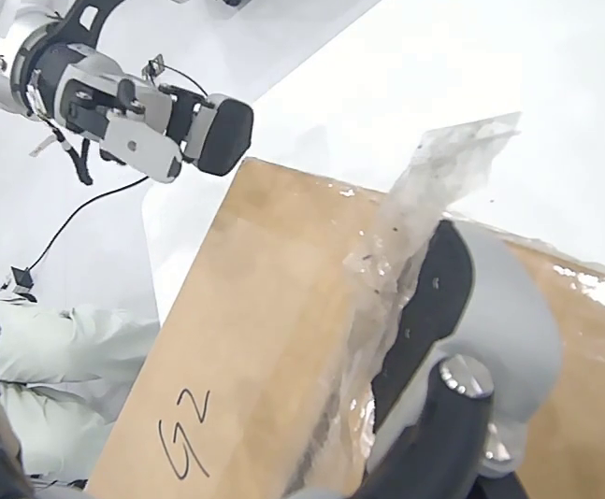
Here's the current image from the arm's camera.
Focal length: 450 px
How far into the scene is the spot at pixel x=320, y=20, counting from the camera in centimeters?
135.3 cm
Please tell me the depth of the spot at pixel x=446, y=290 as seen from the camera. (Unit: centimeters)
9.5 cm
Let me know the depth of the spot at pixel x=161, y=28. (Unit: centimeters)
178.4 cm
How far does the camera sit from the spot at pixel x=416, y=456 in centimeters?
7.1 cm
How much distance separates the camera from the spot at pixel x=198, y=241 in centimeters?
49.7 cm
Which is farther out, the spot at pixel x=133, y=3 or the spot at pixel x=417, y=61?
the spot at pixel x=133, y=3
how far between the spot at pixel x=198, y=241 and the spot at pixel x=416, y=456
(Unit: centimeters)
44.9 cm
